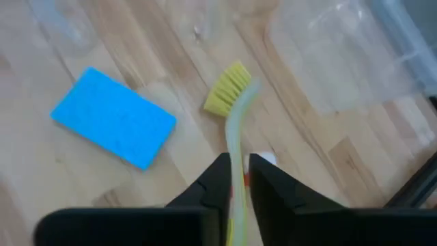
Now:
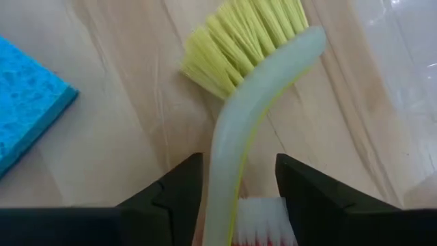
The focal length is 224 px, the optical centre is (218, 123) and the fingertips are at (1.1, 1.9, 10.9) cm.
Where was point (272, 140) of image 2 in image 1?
[257, 131]
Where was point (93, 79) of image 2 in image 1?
[180, 115]
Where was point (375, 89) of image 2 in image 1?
[304, 102]
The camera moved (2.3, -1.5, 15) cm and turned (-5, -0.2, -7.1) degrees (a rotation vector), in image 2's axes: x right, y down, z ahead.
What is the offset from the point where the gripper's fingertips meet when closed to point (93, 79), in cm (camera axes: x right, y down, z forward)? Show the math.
In image 1: (180, 115)
Lens distortion: small
With the camera's turn undone = (180, 115) rotated by (5, 0.2, 7.1) degrees = (183, 91)
Disparity in x = 183 − 93 = 90 px
Pixels from centre = 183 − 218 = -35 px
Depth = (focal length × move right − pixels from centre × move ahead) / disparity = (224 × 2.3 − (-35) × 15) / 90 = (515.2 − (-525)) / 90 = 1040.2 / 90 = 11.6 cm
Right of the camera = (x − centre x) × depth / focal length = (93 − 218) × 11.6 / 224 = -6.5 cm
Down from the camera = (y − centre y) × depth / focal length = (79 − 123) × 11.6 / 224 = -2.3 cm
Offset = (right, down, depth) − fingertips = (-6.5, -2.3, 11.6) − (1.1, 1.9, 10.9) = (-7.6, -4.2, 0.7) cm
Between the fingers? no
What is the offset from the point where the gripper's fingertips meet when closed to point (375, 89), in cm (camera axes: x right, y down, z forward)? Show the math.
In image 1: (304, 102)
Lens distortion: small
With the camera's turn undone = (304, 102) rotated by (5, 0.2, 7.1) degrees = (309, 93)
Disparity in x = 309 − 375 = -66 px
Pixels from centre = 309 − 218 = 91 px
Depth = (focal length × move right − pixels from centre × move ahead) / disparity = (224 × 2.3 − 91 × 15) / (-66) = (515.2 − 1365) / (-66) = -849.8 / (-66) = 12.9 cm
Right of the camera = (x − centre x) × depth / focal length = (375 − 218) × 12.9 / 224 = 9.0 cm
Down from the camera = (y − centre y) × depth / focal length = (89 − 123) × 12.9 / 224 = -2.0 cm
Offset = (right, down, depth) − fingertips = (9.0, -2.0, 12.9) − (1.1, 1.9, 10.9) = (7.9, -3.9, 2.0) cm
Between the fingers? no
